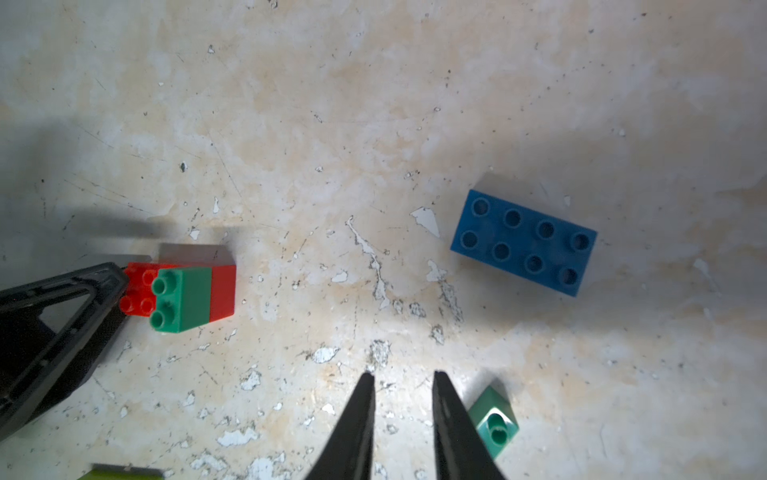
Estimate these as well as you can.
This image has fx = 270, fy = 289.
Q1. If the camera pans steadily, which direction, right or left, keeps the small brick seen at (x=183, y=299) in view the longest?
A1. Left

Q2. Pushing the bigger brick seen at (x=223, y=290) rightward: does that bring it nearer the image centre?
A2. Yes

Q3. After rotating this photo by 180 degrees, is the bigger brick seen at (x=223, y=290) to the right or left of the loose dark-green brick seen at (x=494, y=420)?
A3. Right

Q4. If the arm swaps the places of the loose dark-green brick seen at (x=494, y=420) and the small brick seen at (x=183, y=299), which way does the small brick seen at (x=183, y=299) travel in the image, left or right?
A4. Right

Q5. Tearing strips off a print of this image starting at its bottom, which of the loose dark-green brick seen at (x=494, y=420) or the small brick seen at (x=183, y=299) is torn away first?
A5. The loose dark-green brick

